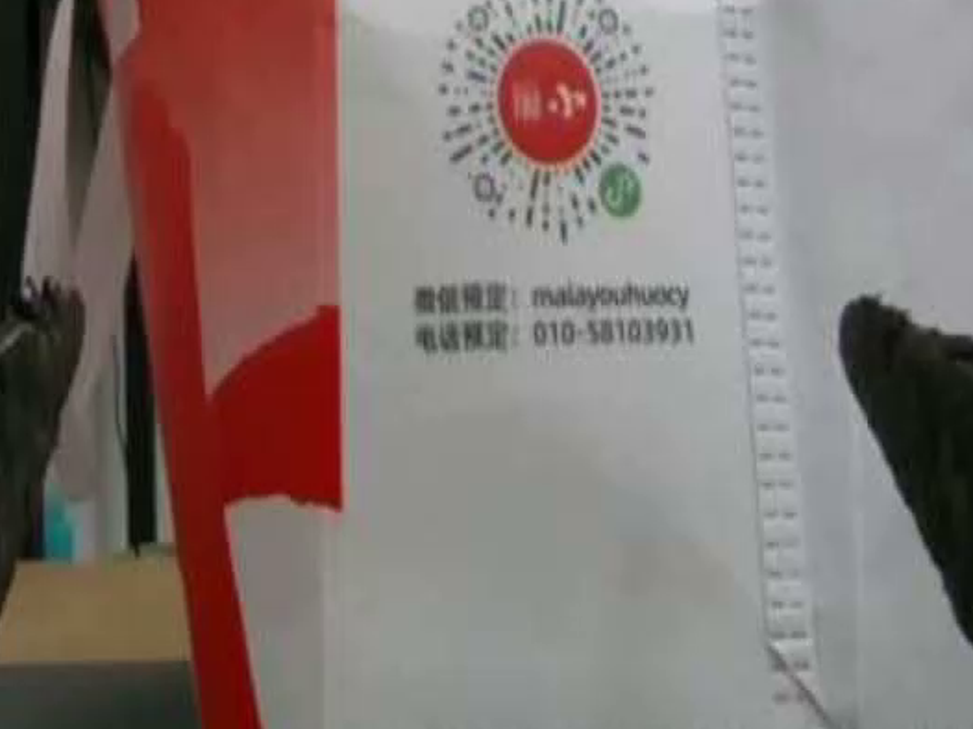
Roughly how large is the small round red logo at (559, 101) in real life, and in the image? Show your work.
Actual size: about 2.1 cm
Edges: (498, 101), (598, 101)
Size in pixels = 598 - 498 = 100 px
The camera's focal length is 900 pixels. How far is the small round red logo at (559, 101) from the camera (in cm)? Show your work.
Depth = focal length * actual size / size in pixels = 900 * 2.1 / 100 = 18.9 cm
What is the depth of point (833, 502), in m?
0.181
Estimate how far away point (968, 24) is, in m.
0.193
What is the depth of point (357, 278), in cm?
18.8
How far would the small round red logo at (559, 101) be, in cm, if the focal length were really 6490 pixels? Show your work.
Depth = focal length * actual size / size in pixels = 6490 * 2.1 / 100 = 136.3 cm
